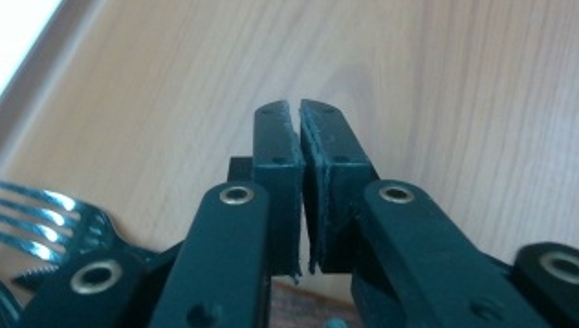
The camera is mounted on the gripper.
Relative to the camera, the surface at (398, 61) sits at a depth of 0.14m.
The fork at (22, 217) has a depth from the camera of 0.15m.
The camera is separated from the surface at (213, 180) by 0.14m.
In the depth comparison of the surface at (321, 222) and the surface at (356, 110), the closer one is the surface at (321, 222).
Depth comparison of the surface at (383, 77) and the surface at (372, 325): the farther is the surface at (383, 77).
